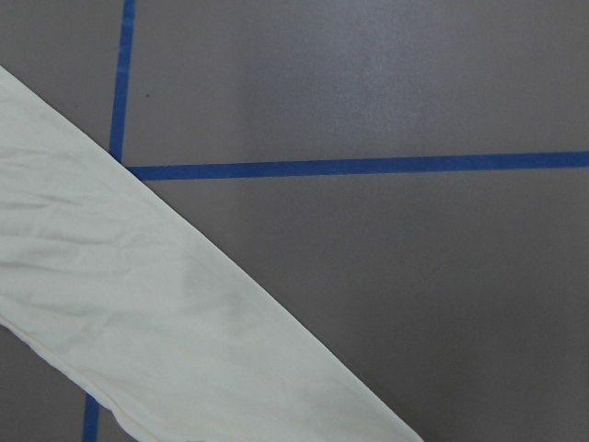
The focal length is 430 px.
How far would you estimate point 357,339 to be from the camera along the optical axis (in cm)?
25.6

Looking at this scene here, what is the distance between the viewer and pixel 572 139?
0.26 m

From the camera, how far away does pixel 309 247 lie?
10.60 inches

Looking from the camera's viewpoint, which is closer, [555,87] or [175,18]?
[555,87]

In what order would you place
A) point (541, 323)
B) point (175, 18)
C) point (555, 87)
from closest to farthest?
point (541, 323)
point (555, 87)
point (175, 18)

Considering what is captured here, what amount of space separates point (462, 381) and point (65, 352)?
0.25 m

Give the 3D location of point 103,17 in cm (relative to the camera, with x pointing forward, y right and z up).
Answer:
(31.7, -14.3, 15.1)

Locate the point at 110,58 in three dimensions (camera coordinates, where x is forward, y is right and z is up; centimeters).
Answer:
(31.0, -13.5, 11.8)

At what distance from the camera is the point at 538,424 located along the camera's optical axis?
0.24 metres

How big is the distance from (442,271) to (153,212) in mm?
189

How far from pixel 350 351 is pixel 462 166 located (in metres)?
0.13

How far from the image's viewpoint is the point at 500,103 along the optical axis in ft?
0.89

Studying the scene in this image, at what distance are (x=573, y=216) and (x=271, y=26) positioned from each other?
0.23m

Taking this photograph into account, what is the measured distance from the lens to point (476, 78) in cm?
27.6

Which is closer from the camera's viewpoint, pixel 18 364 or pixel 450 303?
pixel 450 303

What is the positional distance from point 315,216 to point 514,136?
0.14 metres

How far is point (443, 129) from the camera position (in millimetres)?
272

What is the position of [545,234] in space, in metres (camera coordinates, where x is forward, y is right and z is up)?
(0.254, 0.149, -0.009)

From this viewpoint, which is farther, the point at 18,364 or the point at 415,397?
the point at 18,364

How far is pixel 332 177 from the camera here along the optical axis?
27.5 centimetres

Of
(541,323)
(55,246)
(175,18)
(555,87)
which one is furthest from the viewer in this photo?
(175,18)

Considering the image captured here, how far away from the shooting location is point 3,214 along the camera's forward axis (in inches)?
11.73

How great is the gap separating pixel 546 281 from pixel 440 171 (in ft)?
0.29
